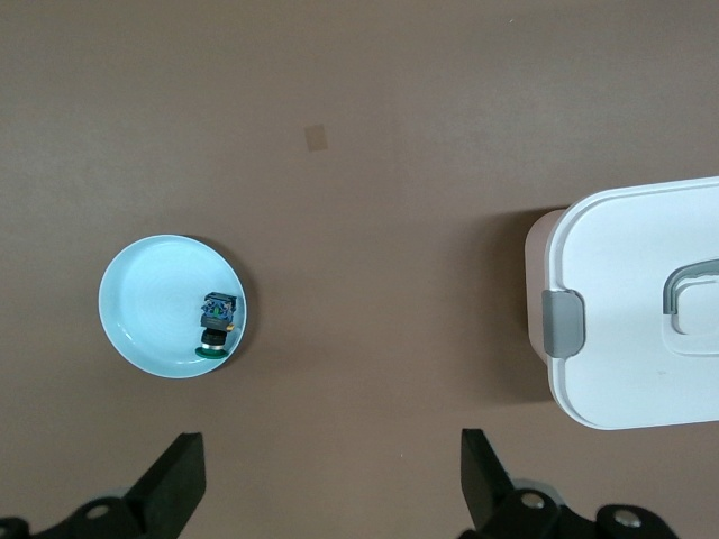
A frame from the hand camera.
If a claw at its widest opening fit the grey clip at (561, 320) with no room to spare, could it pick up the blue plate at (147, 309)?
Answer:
no
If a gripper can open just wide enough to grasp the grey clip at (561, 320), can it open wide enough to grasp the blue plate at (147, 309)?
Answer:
no
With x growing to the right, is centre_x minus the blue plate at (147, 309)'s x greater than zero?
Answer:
yes
